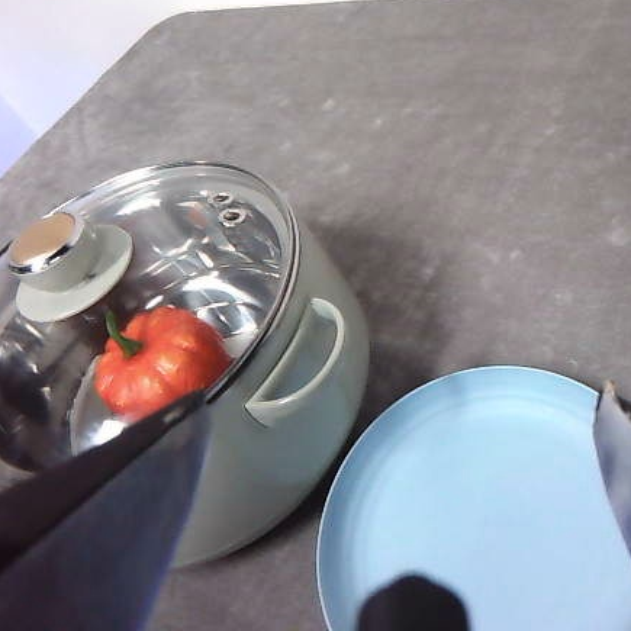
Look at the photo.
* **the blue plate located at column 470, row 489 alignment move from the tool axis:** Right: 4 centimetres, then down: 19 centimetres
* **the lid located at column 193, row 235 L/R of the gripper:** Left
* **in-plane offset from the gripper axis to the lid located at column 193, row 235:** Left: 15 centimetres, then down: 7 centimetres
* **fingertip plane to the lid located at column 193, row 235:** 34 centimetres
